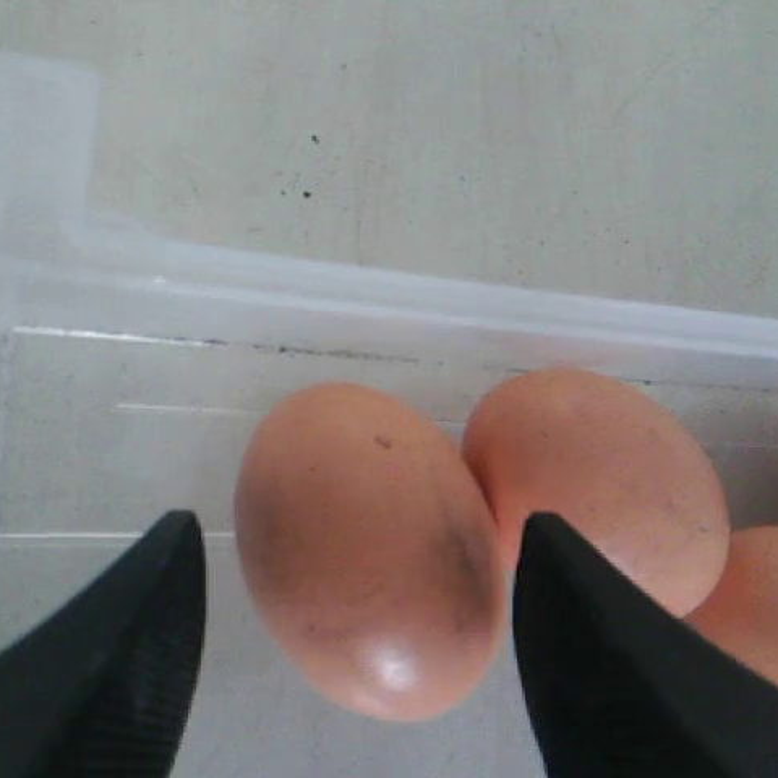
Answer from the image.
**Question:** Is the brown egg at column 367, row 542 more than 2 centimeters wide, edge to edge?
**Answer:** Yes

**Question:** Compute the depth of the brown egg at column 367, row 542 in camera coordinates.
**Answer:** ~11.6 centimeters

